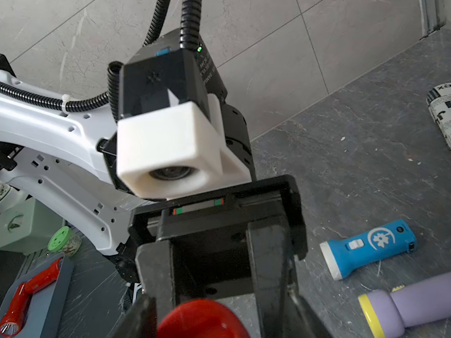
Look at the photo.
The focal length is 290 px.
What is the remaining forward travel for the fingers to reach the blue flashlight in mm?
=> 222 mm.
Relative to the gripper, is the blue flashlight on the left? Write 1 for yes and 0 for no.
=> 0
